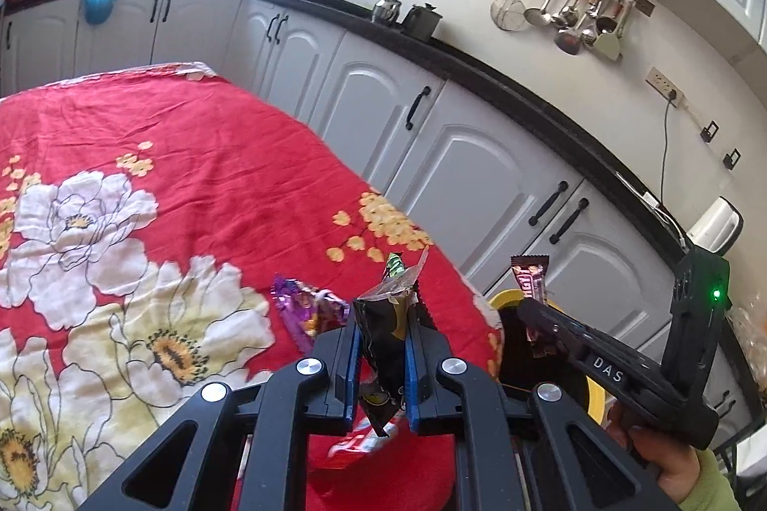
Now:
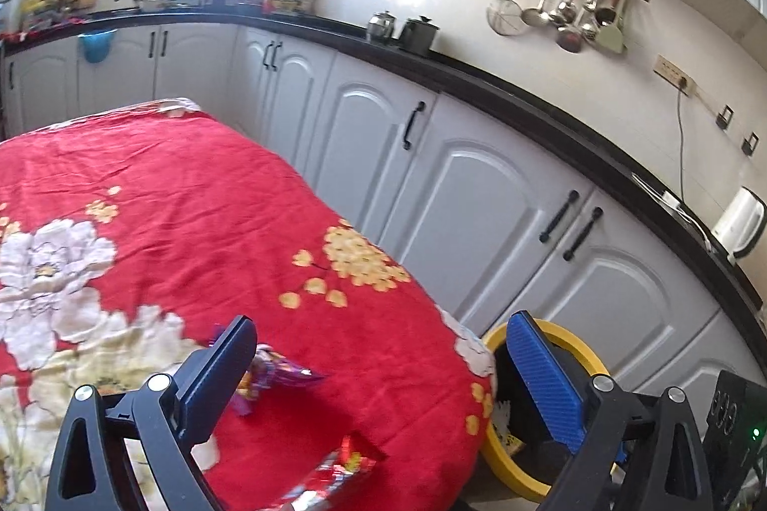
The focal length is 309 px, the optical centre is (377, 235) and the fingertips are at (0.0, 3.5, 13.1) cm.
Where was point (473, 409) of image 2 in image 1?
[491, 354]
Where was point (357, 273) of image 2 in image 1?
[391, 234]
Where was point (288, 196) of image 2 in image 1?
[321, 162]
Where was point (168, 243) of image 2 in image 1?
[213, 198]
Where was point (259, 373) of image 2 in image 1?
[326, 317]
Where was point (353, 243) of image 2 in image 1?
[385, 208]
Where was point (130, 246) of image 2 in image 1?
[173, 199]
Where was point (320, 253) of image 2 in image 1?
[357, 215]
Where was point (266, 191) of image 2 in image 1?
[300, 156]
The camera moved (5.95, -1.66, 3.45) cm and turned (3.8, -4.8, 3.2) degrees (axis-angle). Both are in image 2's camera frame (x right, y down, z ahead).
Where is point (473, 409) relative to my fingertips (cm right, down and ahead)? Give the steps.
Same point in image 1: (491, 354)
Lens distortion: significant, but it mostly cancels in the depth
Without the rotation = (491, 354) rotated by (-3.8, 4.8, -3.2) degrees = (533, 375)
Parallax in x = 533 - 473 = 60 px
Pixels from centre = 533 - 377 = 156 px
Depth = (focal length * move right - pixels from centre * move ahead) / parallax = (309 * 5.95 - 156 * 3.45) / 60 = (1838.55 - 538.2) / 60 = 1300.35 / 60 = 21.7 cm
Right of the camera: about 7.9 cm
Down from the camera: about 14.3 cm
From the fingertips = (right, down, depth) - fingertips = (7.9, 14.3, 21.7) - (0.0, 3.5, 13.1) = (7.9, 10.8, 8.6) cm
Would the fingertips close on that exact spot? no
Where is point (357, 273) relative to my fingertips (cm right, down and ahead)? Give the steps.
Same point in image 1: (391, 234)
Lens distortion: small
Without the rotation = (391, 234) rotated by (-3.8, 4.8, -3.2) degrees = (418, 253)
Parallax in x = 418 - 357 = 61 px
Pixels from centre = 418 - 377 = 41 px
Depth = (focal length * move right - pixels from centre * move ahead) / parallax = (309 * 5.95 - 41 * 3.45) / 61 = (1838.55 - 141.45) / 61 = 1697.1 / 61 = 27.8 cm
Right of the camera = (x - centre x) * depth / focal length = (357 - 377) * 27.8 / 309 = -1.8 cm
Down from the camera = (y - centre y) * depth / focal length = (273 - 235) * 27.8 / 309 = 3.4 cm
From the fingertips = (right, down, depth) - fingertips = (-1.8, 3.4, 27.8) - (0.0, 3.5, 13.1) = (-1.8, -0.1, 14.7) cm
Would the fingertips close on that exact spot? no
